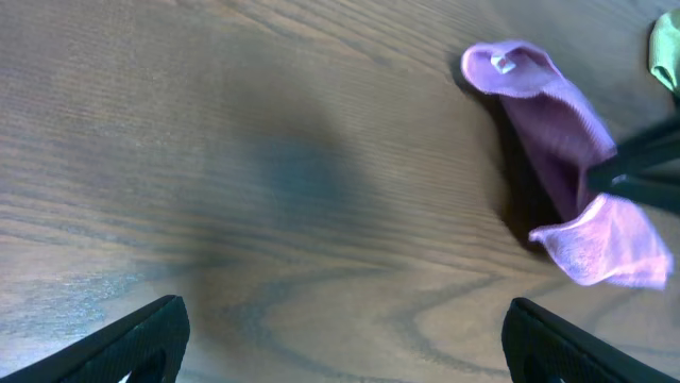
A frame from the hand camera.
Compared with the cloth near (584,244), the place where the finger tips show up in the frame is lower.
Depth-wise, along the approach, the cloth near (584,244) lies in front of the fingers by 14.8 cm.
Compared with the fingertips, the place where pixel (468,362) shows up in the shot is lower.
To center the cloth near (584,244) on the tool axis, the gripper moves 18.6 cm right and 7.9 cm down.
